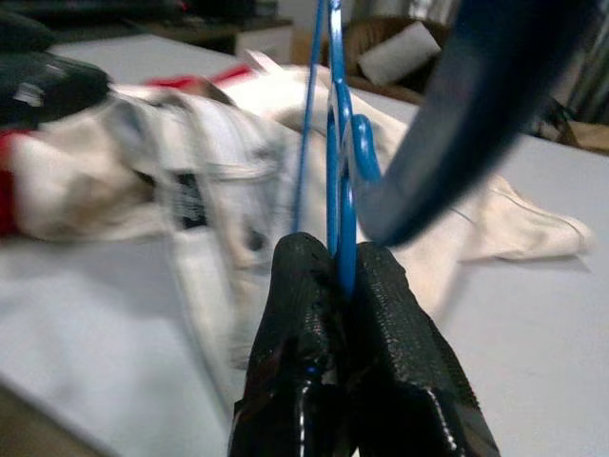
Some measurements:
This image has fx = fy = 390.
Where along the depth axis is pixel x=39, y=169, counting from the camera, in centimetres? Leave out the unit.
24.2

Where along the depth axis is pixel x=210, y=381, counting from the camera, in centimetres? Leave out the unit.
21.8

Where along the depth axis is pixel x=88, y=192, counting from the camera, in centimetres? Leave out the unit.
26.4

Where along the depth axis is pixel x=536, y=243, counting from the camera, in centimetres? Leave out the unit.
30.4

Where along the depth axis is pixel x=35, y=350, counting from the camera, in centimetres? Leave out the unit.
21.7

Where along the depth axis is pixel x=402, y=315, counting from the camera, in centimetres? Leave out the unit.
6.5

